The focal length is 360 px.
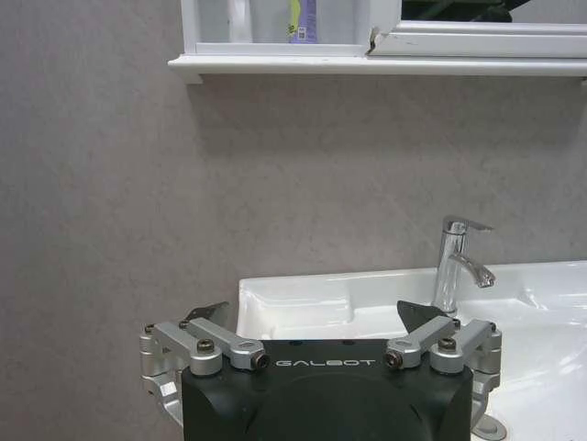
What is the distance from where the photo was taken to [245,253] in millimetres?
703

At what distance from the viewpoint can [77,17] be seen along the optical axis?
0.590 meters

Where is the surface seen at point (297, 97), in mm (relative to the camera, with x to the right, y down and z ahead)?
(4, -230, 650)

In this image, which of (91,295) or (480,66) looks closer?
(480,66)

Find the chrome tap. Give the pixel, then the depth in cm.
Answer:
(457, 262), 63.5 cm

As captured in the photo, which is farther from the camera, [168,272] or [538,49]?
[168,272]

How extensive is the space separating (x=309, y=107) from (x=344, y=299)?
1.203 feet

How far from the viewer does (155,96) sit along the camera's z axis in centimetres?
62.7

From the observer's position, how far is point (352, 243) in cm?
72.2

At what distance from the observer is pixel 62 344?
0.707 metres

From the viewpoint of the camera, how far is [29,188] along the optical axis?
638mm

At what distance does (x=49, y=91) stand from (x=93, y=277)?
338mm

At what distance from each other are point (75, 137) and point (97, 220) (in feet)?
0.496

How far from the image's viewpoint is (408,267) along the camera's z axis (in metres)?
0.747

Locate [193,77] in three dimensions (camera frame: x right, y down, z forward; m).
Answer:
(-0.167, -0.245, 0.595)

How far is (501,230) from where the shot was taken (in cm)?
75.3

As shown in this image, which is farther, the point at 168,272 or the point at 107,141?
the point at 168,272

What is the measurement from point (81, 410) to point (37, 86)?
631 mm
